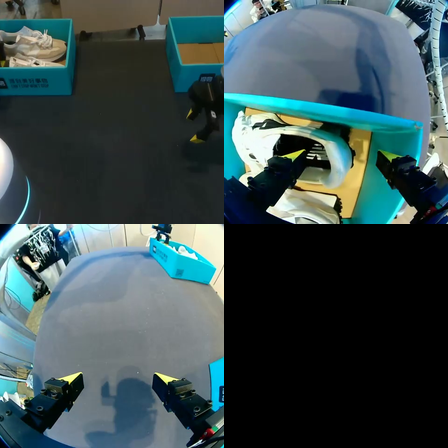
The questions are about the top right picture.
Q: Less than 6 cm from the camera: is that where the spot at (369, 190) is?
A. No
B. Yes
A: A
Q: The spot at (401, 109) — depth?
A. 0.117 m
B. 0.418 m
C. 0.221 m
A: C
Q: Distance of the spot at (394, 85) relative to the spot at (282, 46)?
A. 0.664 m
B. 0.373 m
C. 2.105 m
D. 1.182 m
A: B
